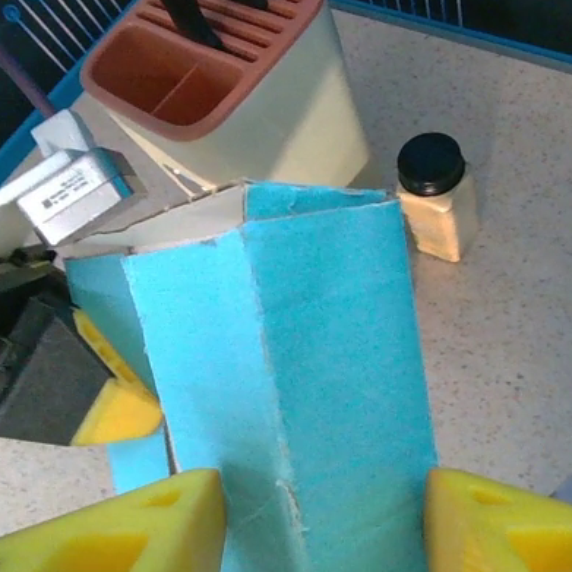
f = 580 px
Question: In this photo, is the knife block at <261, 110> on the left or the right side of the gripper?
Answer: left

Question: As seen in this image, should the gripper go down or up to line up with the knife block at <261, 110>?
Answer: up

Question: what move in the camera's directions, left/right, up/down and forward/back, gets the knife block at <261, 110> to where the small jar at <436, 180> is?
Answer: right 10.8 cm, down 3.3 cm, forward 3.9 cm

